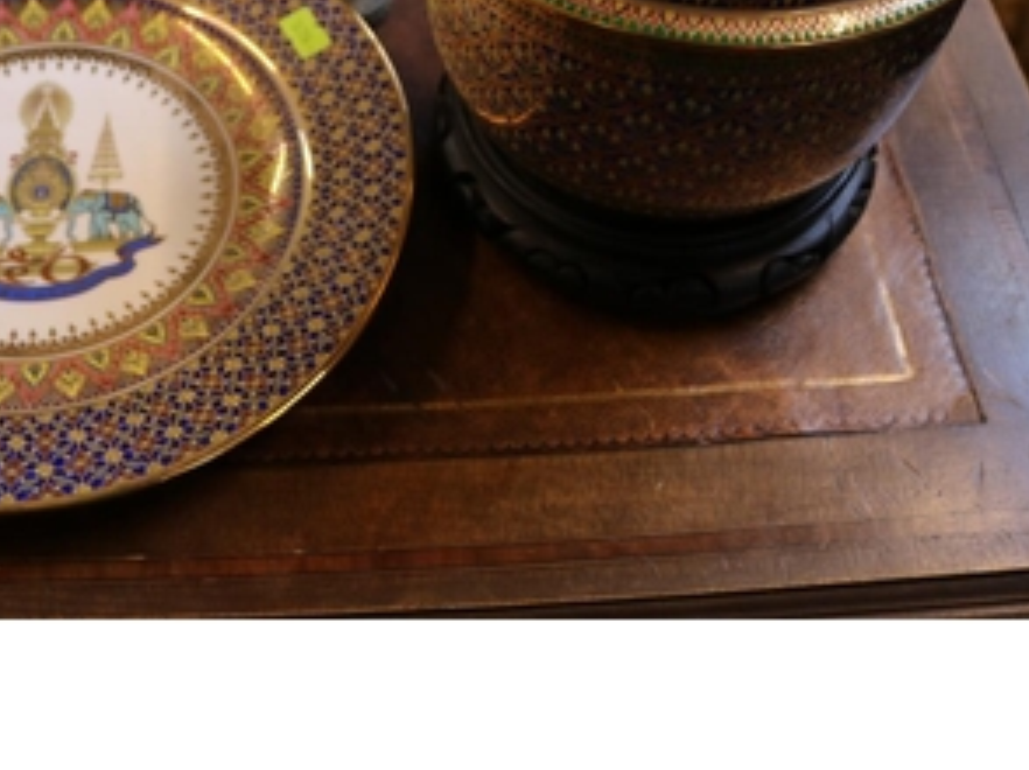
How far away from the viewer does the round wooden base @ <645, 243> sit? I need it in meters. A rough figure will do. About 0.89 meters.
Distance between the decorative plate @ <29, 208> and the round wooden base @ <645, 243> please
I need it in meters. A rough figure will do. About 0.23 meters.
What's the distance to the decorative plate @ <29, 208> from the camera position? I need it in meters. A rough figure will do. About 0.94 meters.
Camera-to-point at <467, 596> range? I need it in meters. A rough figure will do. About 0.84 meters.
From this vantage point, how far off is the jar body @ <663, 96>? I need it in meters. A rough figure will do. About 0.79 meters.
